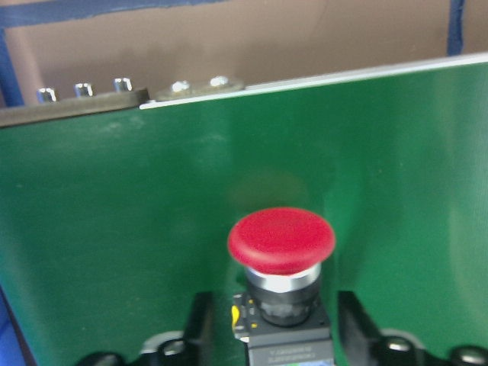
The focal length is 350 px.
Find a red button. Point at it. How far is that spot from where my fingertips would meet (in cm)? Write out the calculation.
Where the fingertips would meet: pixel (273, 311), depth ~ 16.0 cm
Red button: pixel (282, 240), depth ~ 12.9 cm
Forward = object depth - fingertip depth = 12.9 - 16.0 = -3.1 cm
Right of the fingertips ~ 0.1 cm
Down from the fingertips ~ -3.7 cm
Distance = sqrt(forward**2 + right**2 + down**2) = sqrt((-3.1)**2 + 0.1**2 + (-3.7)**2) = 4.8 cm
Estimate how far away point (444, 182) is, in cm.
14.9
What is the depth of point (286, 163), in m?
0.140
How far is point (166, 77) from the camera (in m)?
0.192
